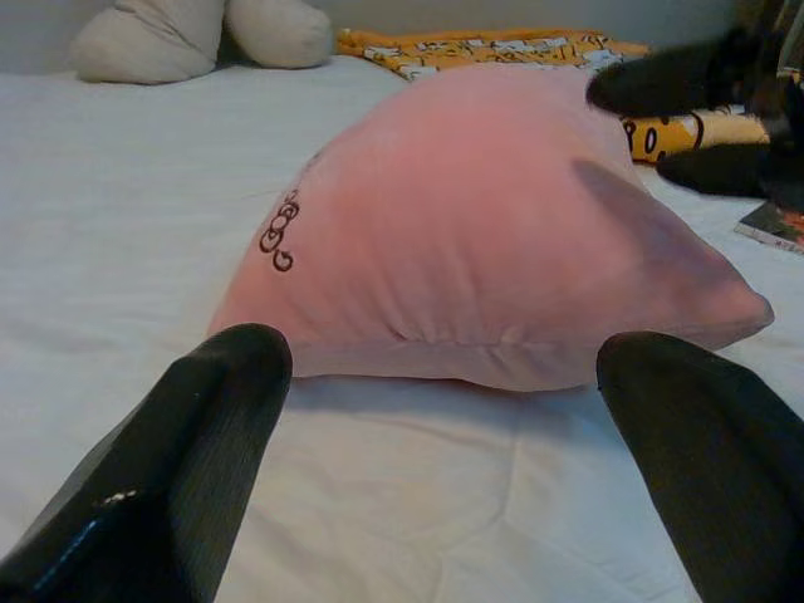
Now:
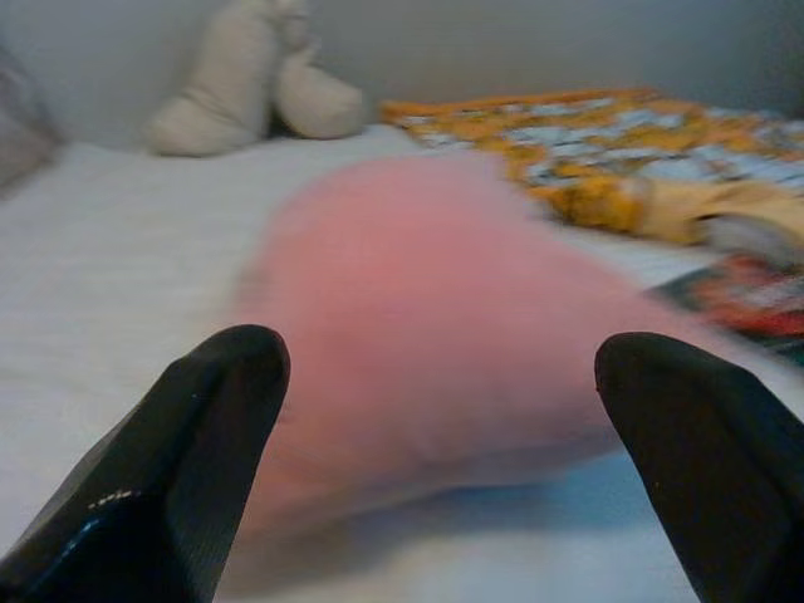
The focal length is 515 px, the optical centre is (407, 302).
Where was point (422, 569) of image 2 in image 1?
hidden
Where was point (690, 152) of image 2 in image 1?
hidden
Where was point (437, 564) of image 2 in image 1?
hidden
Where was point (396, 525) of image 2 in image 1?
hidden
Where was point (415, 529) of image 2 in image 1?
hidden
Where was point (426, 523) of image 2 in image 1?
hidden
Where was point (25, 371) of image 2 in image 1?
[113, 339]
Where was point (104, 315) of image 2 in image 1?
[168, 268]
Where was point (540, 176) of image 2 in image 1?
hidden
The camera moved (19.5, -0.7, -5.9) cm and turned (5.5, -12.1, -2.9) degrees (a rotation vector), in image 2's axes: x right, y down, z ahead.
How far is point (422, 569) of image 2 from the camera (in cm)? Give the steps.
Match in image 1: hidden, so can't triangulate
Depth ≈ 27.0 cm
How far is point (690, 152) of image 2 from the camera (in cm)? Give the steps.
Match in image 1: hidden, so can't triangulate
Depth ≈ 88.8 cm
